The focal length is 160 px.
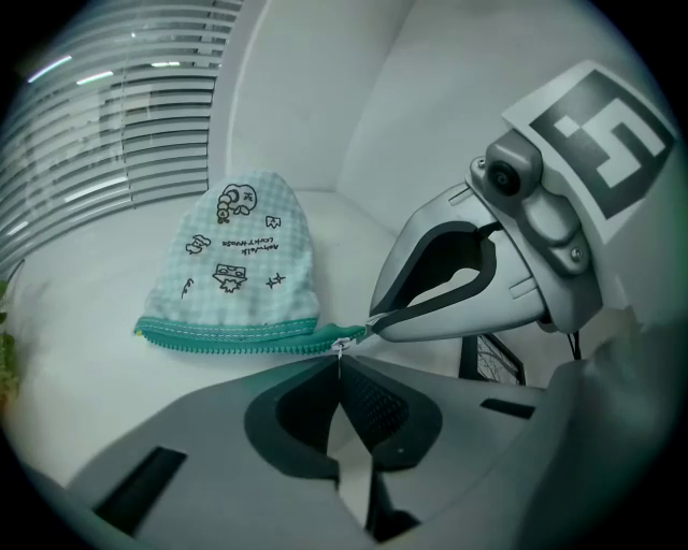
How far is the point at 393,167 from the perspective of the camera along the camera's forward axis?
28.9cm

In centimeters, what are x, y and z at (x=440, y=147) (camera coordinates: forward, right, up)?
(21.8, 17.1, 22.5)

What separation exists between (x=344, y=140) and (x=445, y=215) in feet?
1.210

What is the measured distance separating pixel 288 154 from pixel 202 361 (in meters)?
0.365

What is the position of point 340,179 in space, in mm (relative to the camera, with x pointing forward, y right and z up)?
(394, -8, 252)

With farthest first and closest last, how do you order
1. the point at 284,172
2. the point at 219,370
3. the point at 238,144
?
the point at 284,172 > the point at 238,144 > the point at 219,370

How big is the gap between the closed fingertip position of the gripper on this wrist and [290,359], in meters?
0.051

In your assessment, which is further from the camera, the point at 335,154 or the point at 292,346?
the point at 335,154

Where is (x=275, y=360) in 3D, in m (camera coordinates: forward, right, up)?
(0.111, -0.052, -0.066)

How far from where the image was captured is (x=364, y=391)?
7.7 cm

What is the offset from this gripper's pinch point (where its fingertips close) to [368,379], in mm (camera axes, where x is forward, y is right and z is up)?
(-34, 5, -1)

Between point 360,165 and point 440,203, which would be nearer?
point 440,203

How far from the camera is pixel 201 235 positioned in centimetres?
13.2

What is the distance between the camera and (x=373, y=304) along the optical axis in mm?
119

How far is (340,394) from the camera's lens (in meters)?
0.099

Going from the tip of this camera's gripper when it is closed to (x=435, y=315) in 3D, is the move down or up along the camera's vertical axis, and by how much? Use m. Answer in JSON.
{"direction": "up", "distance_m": 0.030}

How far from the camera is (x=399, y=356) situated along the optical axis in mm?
146

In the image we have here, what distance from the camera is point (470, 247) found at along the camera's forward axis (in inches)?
3.48

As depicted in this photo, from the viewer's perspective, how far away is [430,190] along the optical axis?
0.258 meters

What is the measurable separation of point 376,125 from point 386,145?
5.7 cm

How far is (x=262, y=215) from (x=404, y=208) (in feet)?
0.876

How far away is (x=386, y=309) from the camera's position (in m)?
0.110

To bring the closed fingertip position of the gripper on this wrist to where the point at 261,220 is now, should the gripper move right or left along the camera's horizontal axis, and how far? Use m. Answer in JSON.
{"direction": "left", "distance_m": 0.095}

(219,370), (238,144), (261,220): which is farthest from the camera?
(238,144)

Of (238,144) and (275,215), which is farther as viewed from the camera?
(238,144)

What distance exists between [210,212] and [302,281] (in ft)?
0.415
